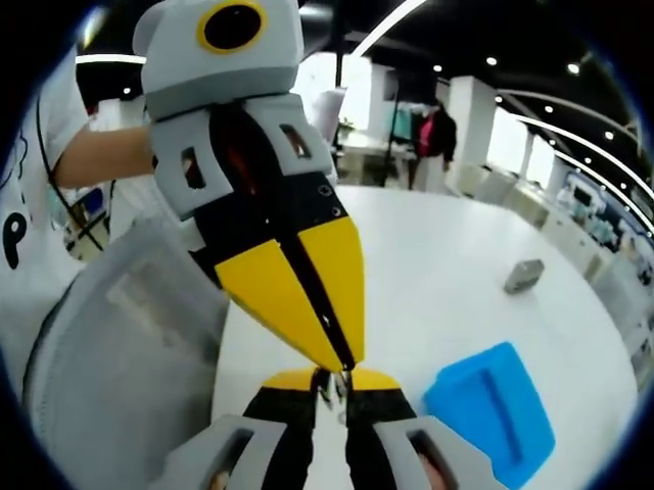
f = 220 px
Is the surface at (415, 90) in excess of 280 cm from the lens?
no
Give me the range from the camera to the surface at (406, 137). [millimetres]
1461 mm
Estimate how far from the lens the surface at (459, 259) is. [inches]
15.9 in
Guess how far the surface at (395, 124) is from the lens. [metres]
1.448 m
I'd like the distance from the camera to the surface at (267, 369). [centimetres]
20.9 cm
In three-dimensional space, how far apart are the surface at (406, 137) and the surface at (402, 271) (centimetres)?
156.6 cm
